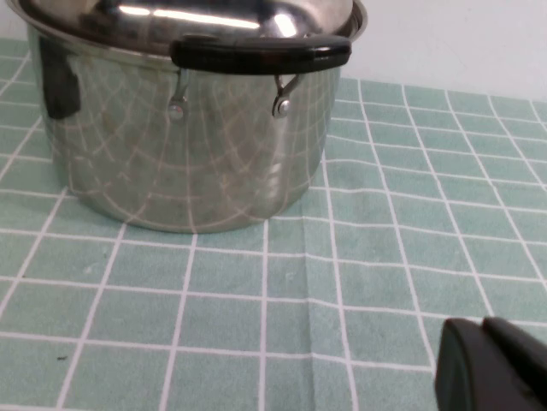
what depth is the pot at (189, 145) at roughly 0.298 m
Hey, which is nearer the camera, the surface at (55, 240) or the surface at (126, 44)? the surface at (126, 44)
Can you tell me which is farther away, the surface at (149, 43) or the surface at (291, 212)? the surface at (291, 212)
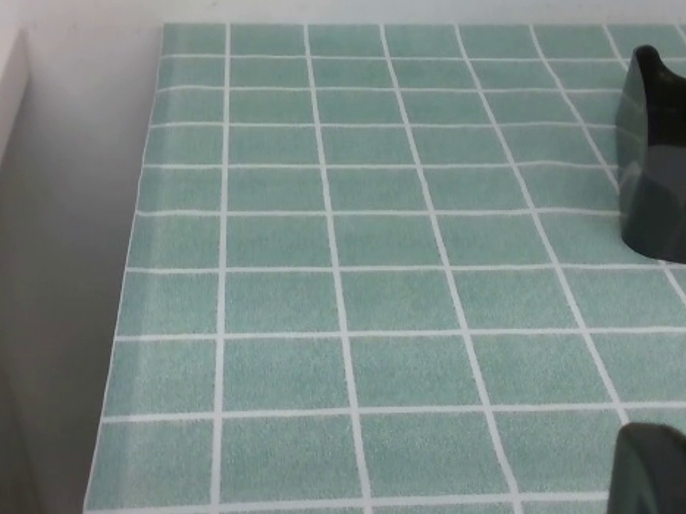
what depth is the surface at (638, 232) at roughly 0.440 m
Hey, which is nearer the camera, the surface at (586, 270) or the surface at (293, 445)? the surface at (293, 445)
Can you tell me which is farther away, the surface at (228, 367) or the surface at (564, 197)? the surface at (564, 197)
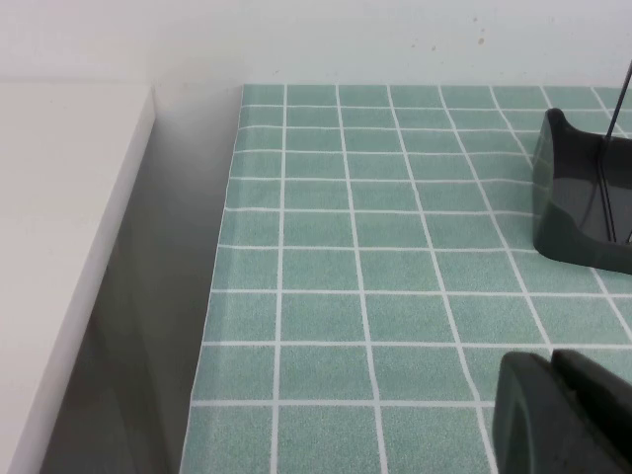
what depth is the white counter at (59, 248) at roughly 0.412 m
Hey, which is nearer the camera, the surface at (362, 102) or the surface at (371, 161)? the surface at (371, 161)
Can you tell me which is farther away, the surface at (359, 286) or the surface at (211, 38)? the surface at (211, 38)
